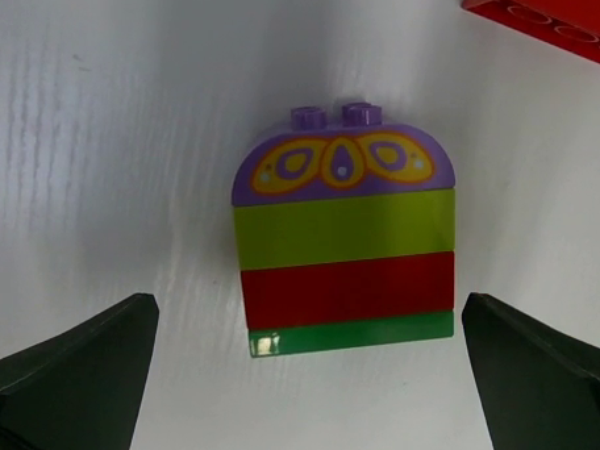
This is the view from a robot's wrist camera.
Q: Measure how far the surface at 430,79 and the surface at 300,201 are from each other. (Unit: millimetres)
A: approximately 63 millimetres
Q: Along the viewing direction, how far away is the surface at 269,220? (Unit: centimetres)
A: approximately 14.7 centimetres
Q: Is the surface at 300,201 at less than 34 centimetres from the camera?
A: yes
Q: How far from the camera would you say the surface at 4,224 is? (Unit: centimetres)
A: approximately 17.3 centimetres
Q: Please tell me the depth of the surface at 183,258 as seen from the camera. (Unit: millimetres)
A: approximately 180 millimetres
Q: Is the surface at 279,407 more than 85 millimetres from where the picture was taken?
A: yes
